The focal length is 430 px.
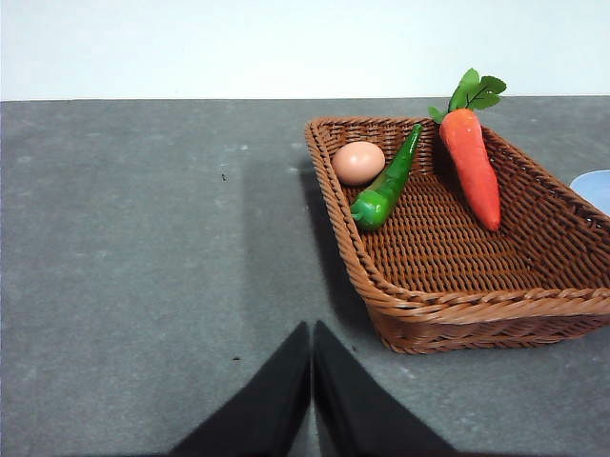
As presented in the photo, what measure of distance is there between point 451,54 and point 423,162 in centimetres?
37.5

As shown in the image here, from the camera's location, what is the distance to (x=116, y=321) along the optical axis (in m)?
0.288

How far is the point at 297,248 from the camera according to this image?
0.369m

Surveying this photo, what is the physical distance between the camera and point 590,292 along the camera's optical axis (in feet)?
0.770

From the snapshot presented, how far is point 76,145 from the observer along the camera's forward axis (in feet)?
1.720

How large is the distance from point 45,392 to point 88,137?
392 mm

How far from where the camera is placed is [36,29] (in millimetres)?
605

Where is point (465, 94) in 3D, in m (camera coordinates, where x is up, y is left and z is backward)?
(0.139, -0.159, -0.450)

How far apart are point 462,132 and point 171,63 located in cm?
46.5

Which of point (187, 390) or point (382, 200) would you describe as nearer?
point (187, 390)

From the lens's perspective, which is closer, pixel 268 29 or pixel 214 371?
pixel 214 371

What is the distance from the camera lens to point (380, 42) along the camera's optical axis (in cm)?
71.4

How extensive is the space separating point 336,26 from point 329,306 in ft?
1.741

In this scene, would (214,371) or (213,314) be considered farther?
(213,314)

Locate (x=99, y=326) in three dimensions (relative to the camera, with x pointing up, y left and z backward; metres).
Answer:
(-0.064, 0.139, -0.285)

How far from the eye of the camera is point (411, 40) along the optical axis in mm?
722

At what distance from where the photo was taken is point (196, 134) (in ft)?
1.877

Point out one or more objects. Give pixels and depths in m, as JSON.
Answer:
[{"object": "green pepper", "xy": [386, 187], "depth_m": 0.379}, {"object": "brown wicker basket", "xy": [457, 276], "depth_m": 0.331}, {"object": "pinkish-tan egg", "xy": [357, 162], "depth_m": 0.423}]
